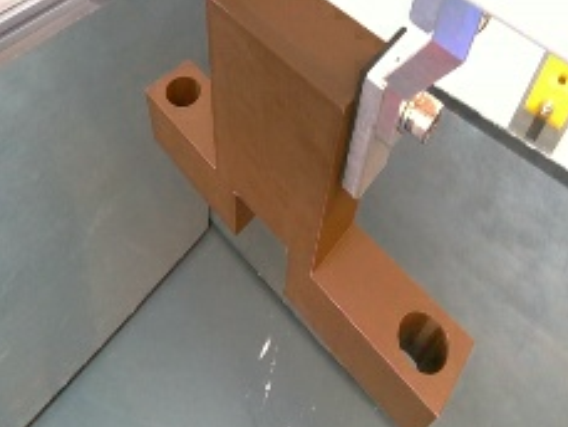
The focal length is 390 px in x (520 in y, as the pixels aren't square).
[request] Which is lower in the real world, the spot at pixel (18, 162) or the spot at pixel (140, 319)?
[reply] The spot at pixel (140, 319)
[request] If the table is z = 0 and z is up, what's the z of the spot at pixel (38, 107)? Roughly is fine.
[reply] 14 centimetres
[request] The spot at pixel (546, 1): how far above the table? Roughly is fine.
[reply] 34 centimetres
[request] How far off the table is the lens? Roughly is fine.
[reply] 37 centimetres
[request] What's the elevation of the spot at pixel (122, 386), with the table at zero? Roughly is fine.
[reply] 0 centimetres
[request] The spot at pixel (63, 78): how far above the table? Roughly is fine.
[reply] 14 centimetres
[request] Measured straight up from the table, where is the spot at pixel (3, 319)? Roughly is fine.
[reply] 6 centimetres
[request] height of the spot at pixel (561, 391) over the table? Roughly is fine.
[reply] 8 centimetres
